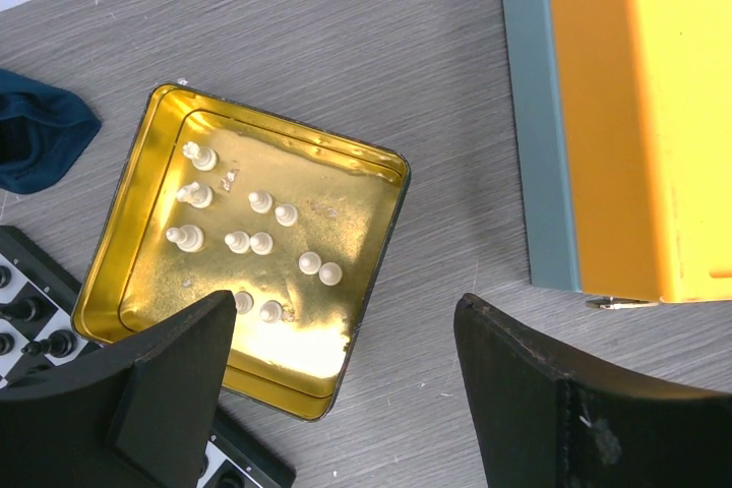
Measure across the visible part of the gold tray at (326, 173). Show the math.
Physical span ≈ 17.6 cm
Edges: (112, 205), (369, 292)
Apparent span = √((369 − 112)² + (292 − 205)²) = 271 px
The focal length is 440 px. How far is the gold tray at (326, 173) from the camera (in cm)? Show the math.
Depth = focal length × physical span ÷ apparent span = 440 × 17.6 ÷ 271 = 28.6 cm
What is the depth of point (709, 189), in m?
0.158
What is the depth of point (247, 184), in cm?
31.8
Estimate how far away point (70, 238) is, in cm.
32.8
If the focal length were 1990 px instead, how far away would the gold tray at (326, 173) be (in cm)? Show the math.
Depth = focal length × physical span ÷ apparent span = 1990 × 17.6 ÷ 271 = 129.2 cm
